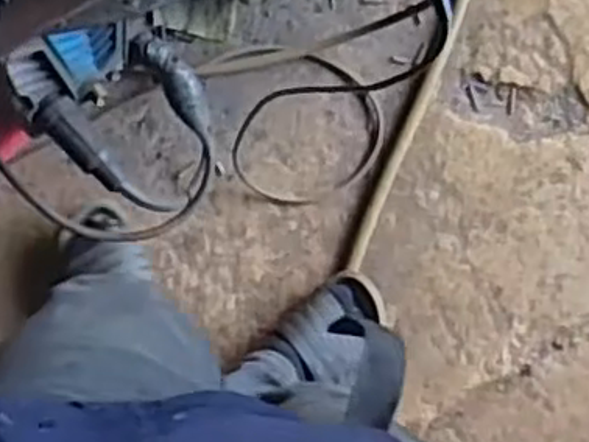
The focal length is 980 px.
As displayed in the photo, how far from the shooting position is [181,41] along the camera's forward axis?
1.220 meters

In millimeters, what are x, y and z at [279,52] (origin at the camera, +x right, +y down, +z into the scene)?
(-19, -218, 1246)

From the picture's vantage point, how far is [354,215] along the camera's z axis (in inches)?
49.38

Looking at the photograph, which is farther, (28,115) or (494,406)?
(494,406)

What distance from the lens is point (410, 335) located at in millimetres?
1264

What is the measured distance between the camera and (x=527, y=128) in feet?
4.160

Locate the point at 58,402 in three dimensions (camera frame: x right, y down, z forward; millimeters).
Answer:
(-120, 92, 501)

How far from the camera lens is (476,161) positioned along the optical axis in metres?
1.260

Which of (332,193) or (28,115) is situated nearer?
(28,115)

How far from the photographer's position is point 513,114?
126.8 centimetres

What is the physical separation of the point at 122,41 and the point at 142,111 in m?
0.368

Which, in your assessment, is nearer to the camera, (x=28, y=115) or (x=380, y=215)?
(x=28, y=115)

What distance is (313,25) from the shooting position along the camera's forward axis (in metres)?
1.252

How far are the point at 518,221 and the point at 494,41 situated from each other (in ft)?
0.771

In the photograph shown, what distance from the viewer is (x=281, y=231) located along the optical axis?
4.119 feet

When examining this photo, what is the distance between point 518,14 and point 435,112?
0.560 ft

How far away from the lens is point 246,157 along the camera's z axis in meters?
1.241

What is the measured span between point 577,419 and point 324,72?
0.550 m

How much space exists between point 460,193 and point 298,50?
0.913ft

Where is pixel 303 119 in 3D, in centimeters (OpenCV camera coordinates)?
(1.1, -13.0, 123.9)

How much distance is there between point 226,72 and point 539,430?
602 mm
